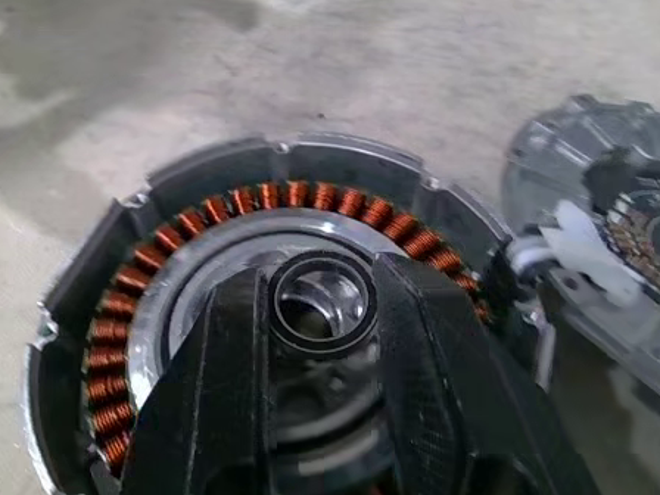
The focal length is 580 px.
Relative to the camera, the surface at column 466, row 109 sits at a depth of 18.8 centimetres.
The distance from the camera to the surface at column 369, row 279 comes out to 10.6 centimetres.
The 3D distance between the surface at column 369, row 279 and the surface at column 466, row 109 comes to 10.2 centimetres.
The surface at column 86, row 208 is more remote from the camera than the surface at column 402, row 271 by 7.5 centimetres.
